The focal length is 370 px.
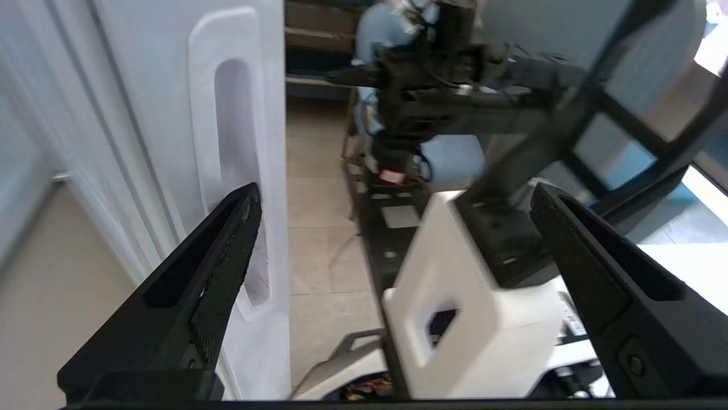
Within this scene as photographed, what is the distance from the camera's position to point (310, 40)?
2275mm

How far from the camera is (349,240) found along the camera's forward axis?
5.832 ft

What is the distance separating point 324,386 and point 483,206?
85.5cm

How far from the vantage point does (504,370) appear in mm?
305

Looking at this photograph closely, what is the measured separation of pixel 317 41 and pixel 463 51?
196.9 cm

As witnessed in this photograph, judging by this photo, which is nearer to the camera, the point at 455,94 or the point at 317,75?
the point at 455,94

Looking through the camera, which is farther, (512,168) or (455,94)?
(455,94)

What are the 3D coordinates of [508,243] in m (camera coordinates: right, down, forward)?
(0.109, 0.027, 0.280)

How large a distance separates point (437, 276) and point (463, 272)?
61mm

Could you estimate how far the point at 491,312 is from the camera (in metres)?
0.27

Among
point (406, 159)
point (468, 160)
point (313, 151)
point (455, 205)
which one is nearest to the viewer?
point (455, 205)

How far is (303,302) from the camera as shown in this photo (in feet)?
4.92

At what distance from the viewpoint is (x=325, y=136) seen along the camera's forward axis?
2.32 meters

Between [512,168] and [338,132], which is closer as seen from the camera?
[512,168]

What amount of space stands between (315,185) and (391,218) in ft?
4.56

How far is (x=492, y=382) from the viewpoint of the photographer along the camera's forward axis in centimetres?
31.8

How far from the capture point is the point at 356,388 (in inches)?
41.14

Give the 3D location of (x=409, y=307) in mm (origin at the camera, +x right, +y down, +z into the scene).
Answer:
(55, 121, 450)

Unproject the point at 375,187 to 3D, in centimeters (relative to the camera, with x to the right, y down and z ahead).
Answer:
(2.1, -3.8, 69.6)

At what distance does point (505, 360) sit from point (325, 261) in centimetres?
140.8

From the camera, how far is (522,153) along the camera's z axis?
0.29 m

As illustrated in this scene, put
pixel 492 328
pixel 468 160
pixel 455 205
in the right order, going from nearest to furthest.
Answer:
1. pixel 492 328
2. pixel 455 205
3. pixel 468 160

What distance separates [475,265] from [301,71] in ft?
7.44
